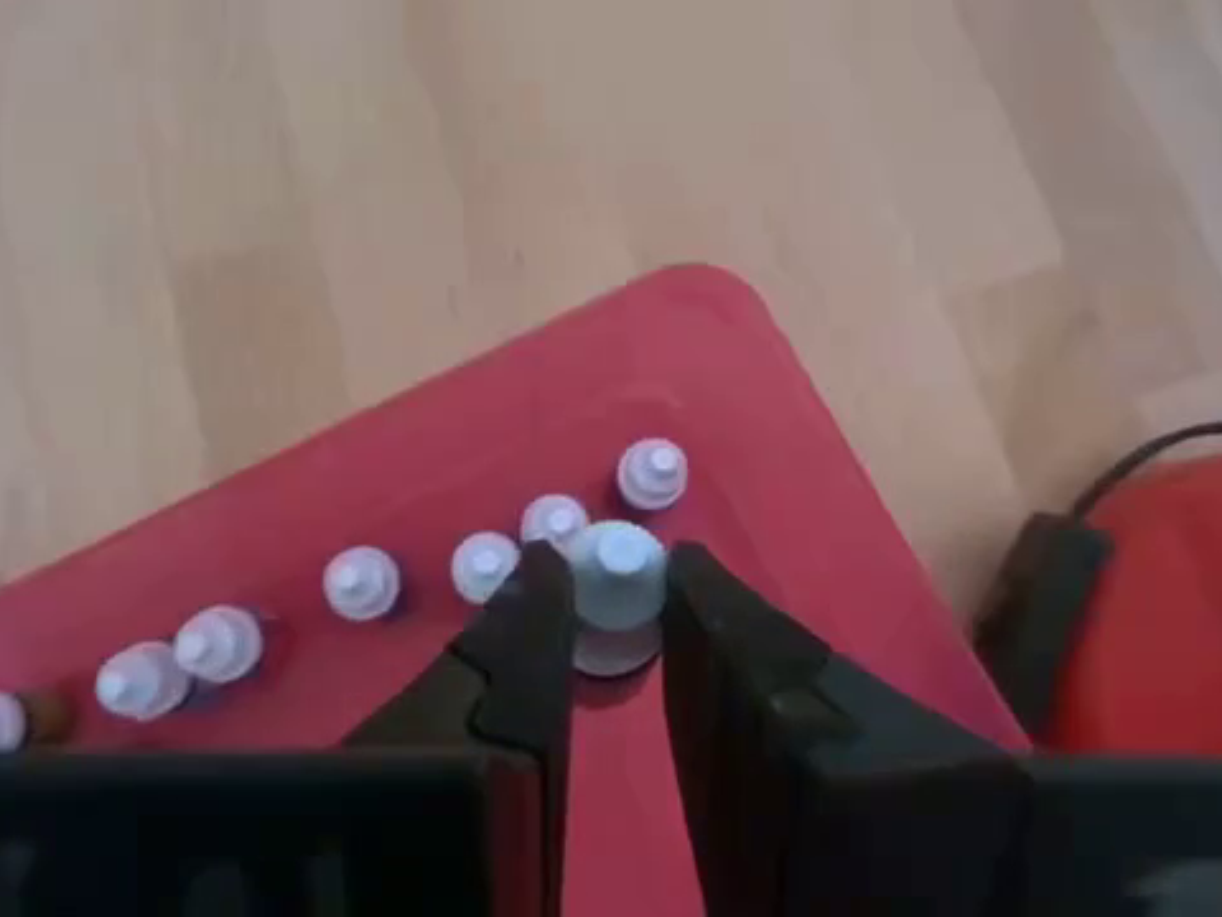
The width across the small white-capped bottle at pixel (655, 459) works out to 1.7 cm.
The white cap at pixel (215, 648) measures 2.0 cm across.
